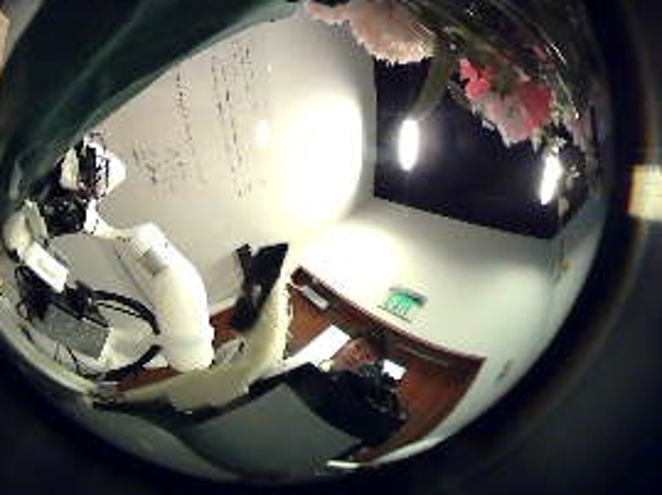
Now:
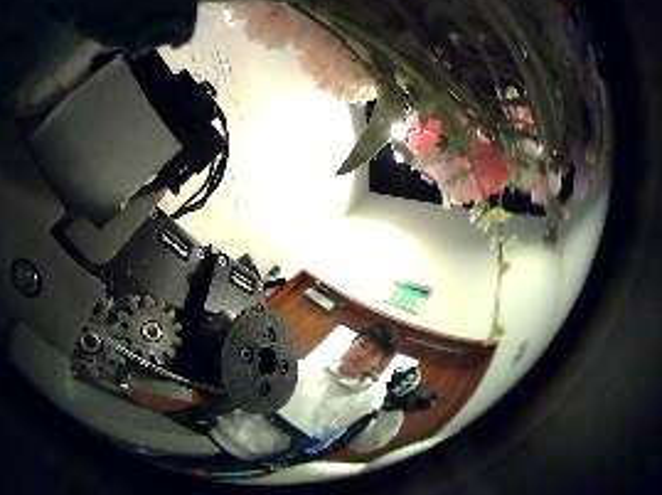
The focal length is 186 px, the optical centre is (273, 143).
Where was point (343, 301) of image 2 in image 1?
[337, 301]
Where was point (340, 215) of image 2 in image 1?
[338, 219]
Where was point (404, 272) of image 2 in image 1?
[400, 278]
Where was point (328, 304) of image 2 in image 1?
[322, 303]
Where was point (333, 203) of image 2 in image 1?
[337, 202]
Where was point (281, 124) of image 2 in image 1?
[295, 118]
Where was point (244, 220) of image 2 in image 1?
[248, 210]
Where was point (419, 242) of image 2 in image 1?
[417, 251]
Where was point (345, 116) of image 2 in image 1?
[357, 117]
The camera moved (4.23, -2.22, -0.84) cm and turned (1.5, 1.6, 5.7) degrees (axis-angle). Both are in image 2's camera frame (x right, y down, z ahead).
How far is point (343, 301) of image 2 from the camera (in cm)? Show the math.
Same point in image 1: (337, 301)
Lens distortion: too large to triangulate
Estimated depth ≈ 108.1 cm
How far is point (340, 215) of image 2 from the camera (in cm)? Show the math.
Same point in image 1: (338, 219)
Lens distortion: small
Without the rotation = (338, 219) rotated by (-1.5, -1.6, -5.7) degrees = (340, 217)
Disparity in y = 217 − 215 = 2 px, too small to triangulate
Estimated depth ≈ 194.5 cm
